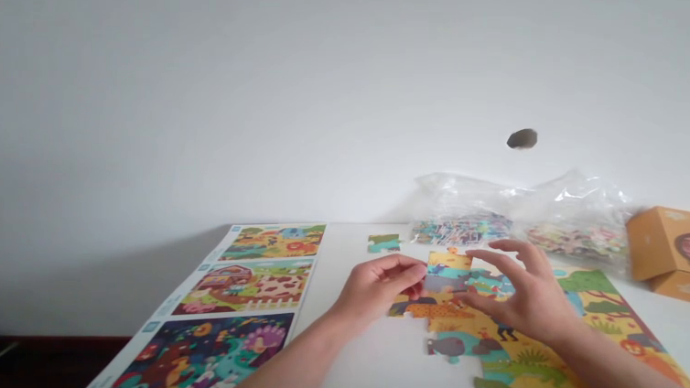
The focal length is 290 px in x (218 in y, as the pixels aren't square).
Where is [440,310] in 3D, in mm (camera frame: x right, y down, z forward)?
(116, 192, 321)

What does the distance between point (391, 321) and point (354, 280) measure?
0.096 meters

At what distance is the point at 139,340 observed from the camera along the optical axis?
1.221 feet

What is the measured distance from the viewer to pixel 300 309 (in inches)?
14.52

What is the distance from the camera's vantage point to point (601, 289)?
0.299 m

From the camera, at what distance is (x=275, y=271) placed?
452 mm

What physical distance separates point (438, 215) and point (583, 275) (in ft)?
0.832

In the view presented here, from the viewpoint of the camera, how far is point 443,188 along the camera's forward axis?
46.2 centimetres

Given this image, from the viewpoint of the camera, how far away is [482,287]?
1.113ft

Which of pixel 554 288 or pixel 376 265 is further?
pixel 376 265

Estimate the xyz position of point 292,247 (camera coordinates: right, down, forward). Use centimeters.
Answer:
(-8.6, 12.1, 51.2)

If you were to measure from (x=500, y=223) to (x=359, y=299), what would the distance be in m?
0.302

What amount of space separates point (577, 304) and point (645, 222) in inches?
9.95

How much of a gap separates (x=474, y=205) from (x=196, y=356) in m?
0.453

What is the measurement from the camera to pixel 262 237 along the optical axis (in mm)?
553

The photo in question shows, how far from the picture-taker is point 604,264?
1.066 ft

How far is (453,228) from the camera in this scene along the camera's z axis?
44.9cm

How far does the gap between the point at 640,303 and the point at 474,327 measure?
25.5cm

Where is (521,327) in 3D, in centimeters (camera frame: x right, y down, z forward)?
(16.4, 16.7, 22.3)
